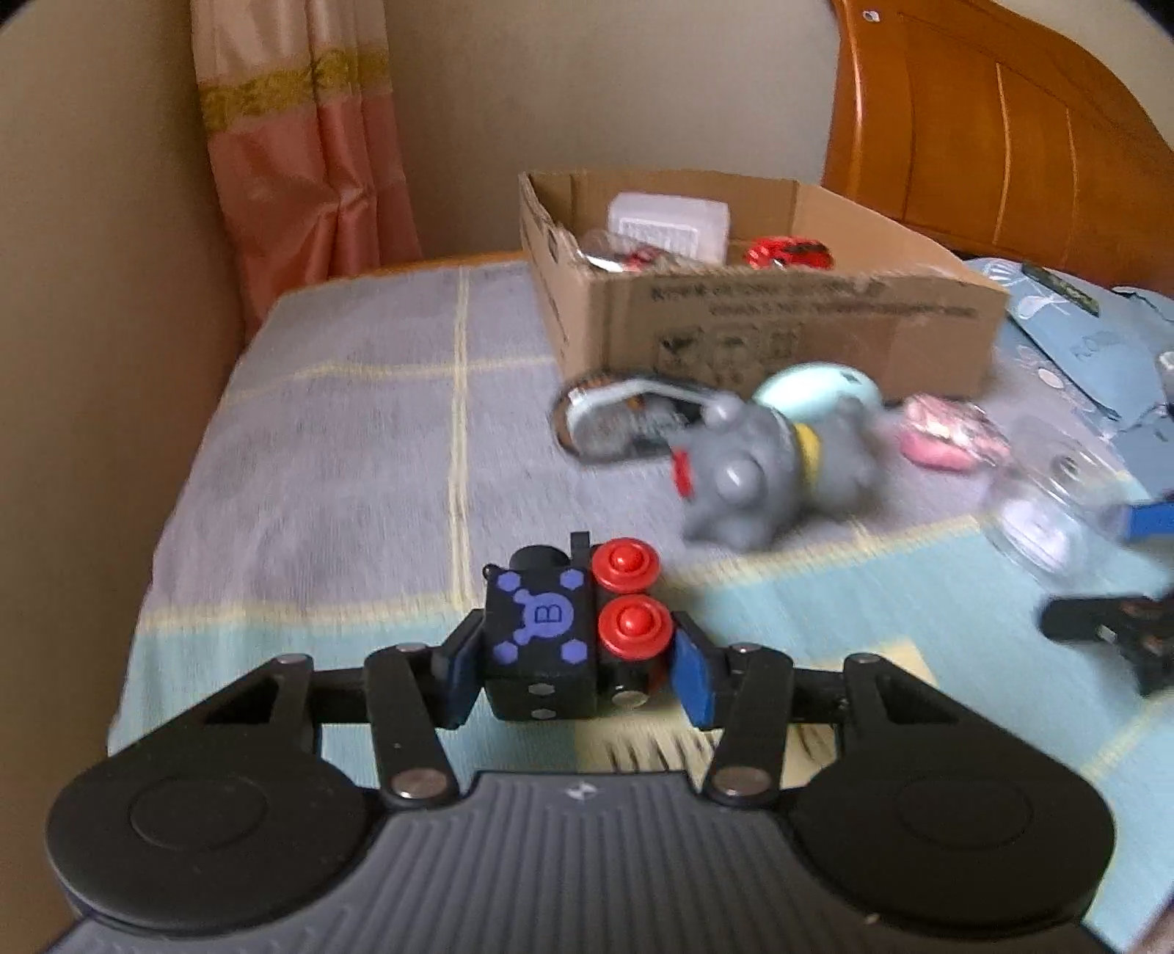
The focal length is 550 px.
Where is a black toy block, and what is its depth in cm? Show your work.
Pixel: (569, 632)
Endpoints: (479, 630), (672, 620)
Size in pixels = √((672 - 479)² + (630 - 620)²) = 193 px
Actual size ≈ 4.5 cm
Distance = focal length × actual size / size in pixels = 550 × 4.5 / 193 = 12.8 cm
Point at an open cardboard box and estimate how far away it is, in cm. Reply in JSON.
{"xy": [771, 323], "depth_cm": 20.6}
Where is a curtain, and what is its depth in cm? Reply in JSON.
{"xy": [309, 147], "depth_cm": 44.5}
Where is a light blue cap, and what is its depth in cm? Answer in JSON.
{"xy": [822, 388], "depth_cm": 18.7}
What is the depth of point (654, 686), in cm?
12.6
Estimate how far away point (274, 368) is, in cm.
27.1
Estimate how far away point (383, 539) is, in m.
0.188
